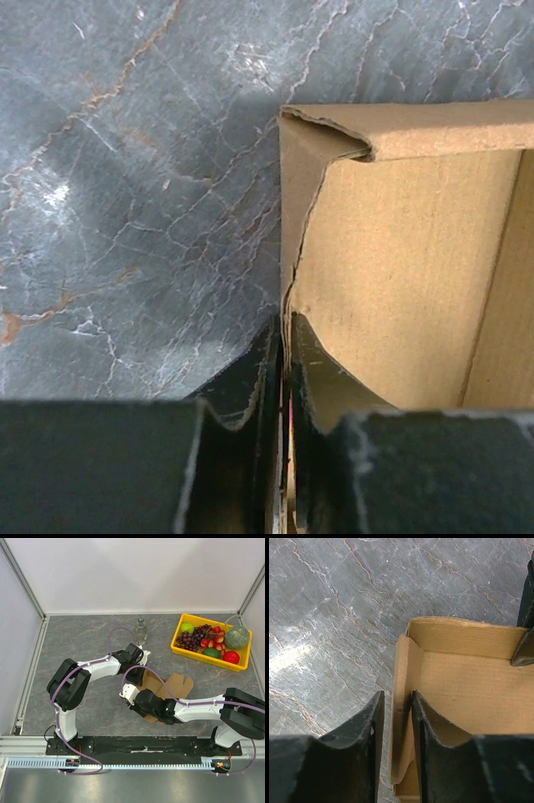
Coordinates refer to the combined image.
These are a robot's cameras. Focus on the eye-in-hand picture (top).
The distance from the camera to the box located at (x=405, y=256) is 0.149 meters.
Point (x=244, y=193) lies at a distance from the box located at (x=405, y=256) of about 0.061 meters.
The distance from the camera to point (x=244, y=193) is 0.130 meters.
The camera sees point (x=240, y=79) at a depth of 0.116 meters.
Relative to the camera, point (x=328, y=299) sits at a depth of 0.149 meters.
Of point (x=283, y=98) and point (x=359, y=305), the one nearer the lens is point (x=283, y=98).
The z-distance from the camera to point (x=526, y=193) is 0.144 meters.
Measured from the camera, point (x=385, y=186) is 0.135 meters away.
